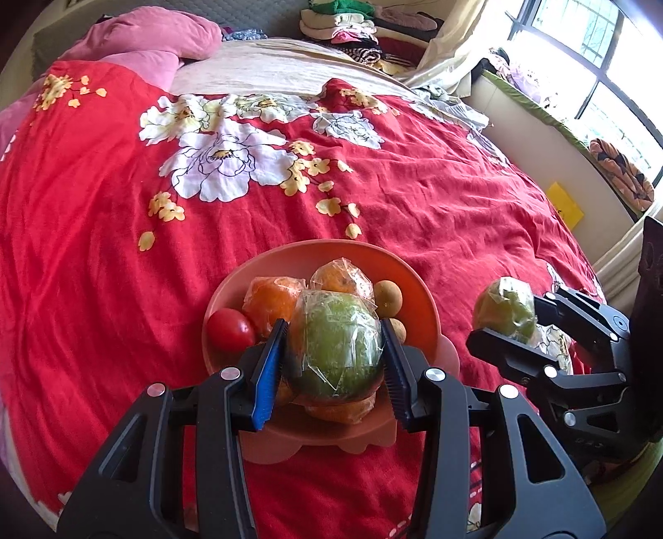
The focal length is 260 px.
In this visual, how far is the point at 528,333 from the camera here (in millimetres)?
105

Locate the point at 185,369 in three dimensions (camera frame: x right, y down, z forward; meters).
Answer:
(-0.088, 0.062, 0.126)

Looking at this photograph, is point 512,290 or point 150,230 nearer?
point 512,290

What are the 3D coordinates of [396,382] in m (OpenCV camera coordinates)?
(0.023, 0.042, 0.082)

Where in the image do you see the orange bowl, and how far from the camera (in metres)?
(419, 299), 0.179 metres

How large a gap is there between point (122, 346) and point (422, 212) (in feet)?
0.94

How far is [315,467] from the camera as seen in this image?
11.5 cm

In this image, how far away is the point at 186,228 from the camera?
178mm

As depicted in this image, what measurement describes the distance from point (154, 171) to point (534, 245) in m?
0.52

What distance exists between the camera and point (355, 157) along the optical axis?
0.28 metres

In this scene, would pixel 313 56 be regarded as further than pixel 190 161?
Yes

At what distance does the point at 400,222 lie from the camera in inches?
9.12

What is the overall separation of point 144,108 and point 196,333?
334 millimetres

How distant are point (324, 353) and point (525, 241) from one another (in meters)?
0.34

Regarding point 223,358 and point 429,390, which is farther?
point 223,358

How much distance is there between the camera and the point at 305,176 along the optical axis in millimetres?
236

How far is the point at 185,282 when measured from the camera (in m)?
0.15

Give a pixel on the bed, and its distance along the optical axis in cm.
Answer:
(435, 199), 27.5 cm

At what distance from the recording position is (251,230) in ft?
0.65
